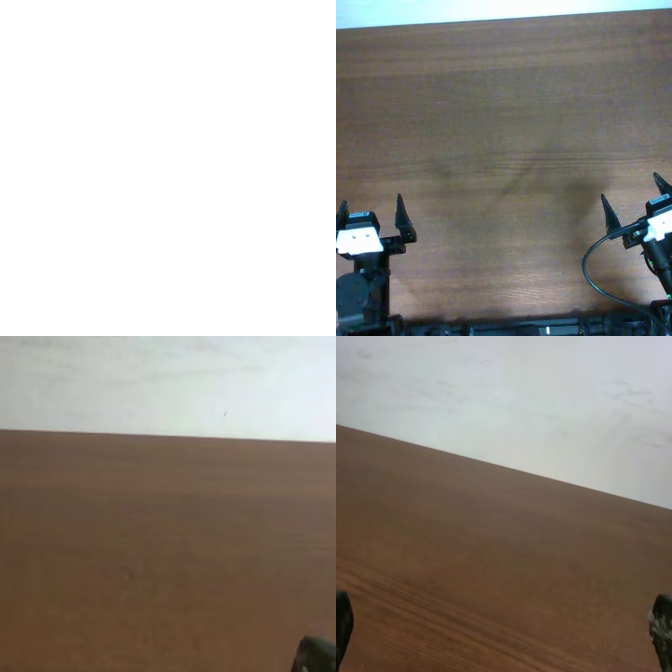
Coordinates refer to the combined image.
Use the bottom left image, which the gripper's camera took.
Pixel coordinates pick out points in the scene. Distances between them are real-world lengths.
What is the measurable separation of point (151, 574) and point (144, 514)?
0.087m

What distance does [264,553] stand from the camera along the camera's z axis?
42.8cm

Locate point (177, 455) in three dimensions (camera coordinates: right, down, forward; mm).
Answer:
(9, -58, 577)

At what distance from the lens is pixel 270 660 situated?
32.4 cm

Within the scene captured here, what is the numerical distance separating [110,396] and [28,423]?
0.378 ft

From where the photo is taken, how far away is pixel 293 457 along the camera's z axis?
610 millimetres

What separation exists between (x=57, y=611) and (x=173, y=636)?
8.3 centimetres

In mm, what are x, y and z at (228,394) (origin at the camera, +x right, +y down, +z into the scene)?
(72, -137, 610)

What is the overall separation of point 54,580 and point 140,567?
0.233 ft

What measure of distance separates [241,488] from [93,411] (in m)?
0.214

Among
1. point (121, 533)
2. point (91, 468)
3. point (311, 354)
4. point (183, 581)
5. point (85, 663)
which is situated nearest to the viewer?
point (85, 663)

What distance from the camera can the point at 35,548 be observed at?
39.0cm

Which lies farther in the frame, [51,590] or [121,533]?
[121,533]

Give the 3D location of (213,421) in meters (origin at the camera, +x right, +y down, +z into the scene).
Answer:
(0.056, -0.106, 0.628)

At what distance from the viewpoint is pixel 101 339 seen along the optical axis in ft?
1.825

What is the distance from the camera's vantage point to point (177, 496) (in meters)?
0.494

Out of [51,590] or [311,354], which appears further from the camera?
[311,354]

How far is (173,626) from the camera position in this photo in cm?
33.7

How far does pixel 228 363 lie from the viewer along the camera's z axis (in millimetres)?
589

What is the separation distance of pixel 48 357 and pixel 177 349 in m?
0.157

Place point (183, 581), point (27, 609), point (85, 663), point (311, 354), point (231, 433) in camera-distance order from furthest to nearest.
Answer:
1. point (231, 433)
2. point (311, 354)
3. point (183, 581)
4. point (27, 609)
5. point (85, 663)

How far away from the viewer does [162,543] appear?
42.1 centimetres

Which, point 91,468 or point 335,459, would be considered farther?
point 335,459
